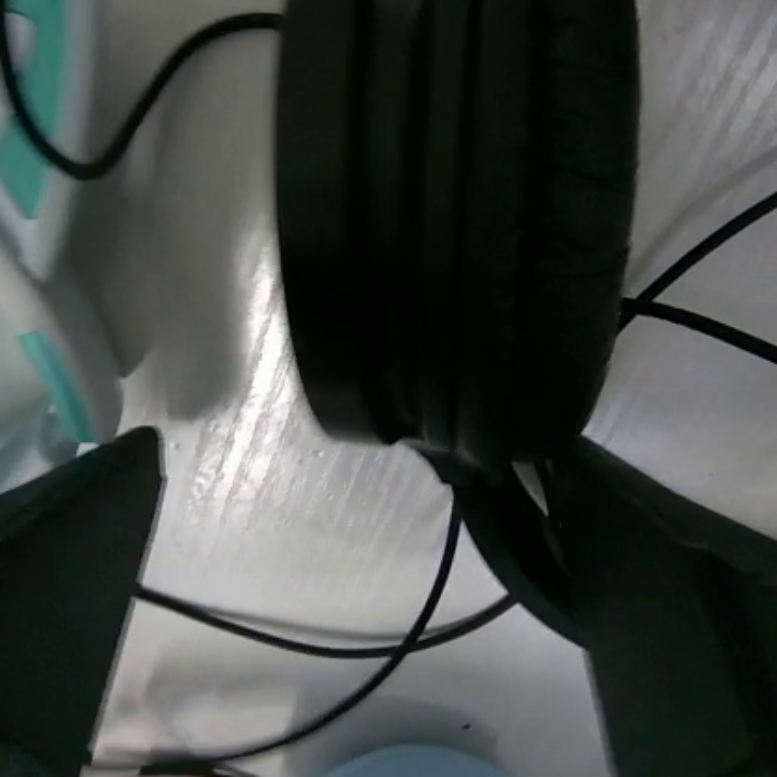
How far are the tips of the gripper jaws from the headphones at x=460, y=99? 9.2 centimeters
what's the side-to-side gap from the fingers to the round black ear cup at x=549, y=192 2.2 centimeters right
